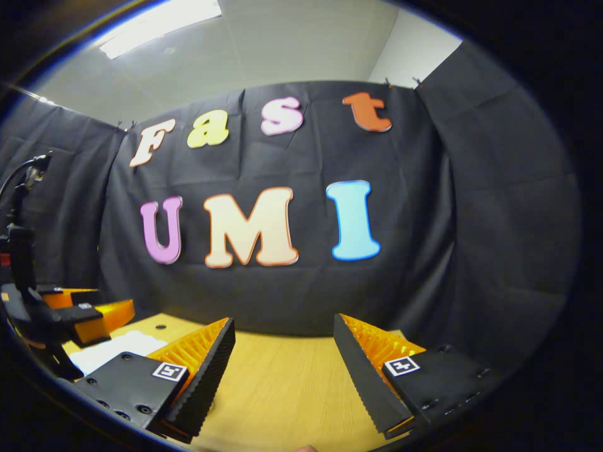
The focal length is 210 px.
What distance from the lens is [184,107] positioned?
0.887 metres

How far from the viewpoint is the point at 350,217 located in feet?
2.357

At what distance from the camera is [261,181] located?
29.67 inches

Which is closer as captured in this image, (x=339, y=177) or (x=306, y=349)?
(x=306, y=349)

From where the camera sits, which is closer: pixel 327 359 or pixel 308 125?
pixel 327 359

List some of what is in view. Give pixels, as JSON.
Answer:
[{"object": "white suitcase", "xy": [113, 350]}]

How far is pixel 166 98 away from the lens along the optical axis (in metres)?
1.241

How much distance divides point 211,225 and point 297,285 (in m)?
0.416

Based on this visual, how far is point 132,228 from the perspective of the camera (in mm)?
747

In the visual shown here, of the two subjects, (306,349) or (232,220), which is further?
(232,220)

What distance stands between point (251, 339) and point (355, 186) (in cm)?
76.0

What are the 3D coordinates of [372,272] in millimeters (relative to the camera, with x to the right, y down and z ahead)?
(260, 190, 685)

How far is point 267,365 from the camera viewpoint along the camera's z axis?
46.7cm

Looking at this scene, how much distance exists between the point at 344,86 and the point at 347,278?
42.19 inches

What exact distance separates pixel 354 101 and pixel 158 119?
1197 mm

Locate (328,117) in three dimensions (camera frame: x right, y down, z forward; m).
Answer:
(0.133, -0.558, 0.793)

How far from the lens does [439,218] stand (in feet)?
2.306

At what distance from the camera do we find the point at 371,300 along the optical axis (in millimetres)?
676
